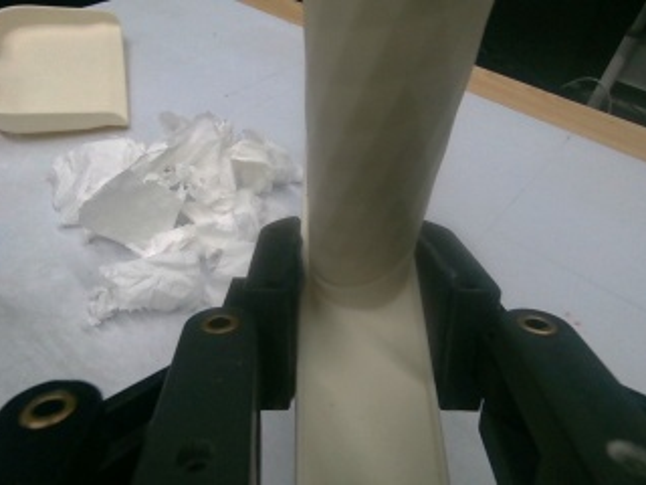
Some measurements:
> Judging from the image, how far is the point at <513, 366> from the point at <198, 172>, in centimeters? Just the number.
23.2
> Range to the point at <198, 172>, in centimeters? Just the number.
26.4
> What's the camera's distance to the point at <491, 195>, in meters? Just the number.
0.297
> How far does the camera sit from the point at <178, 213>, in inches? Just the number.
10.1
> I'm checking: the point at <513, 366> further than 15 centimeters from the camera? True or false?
False.
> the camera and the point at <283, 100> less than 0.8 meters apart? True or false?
True.
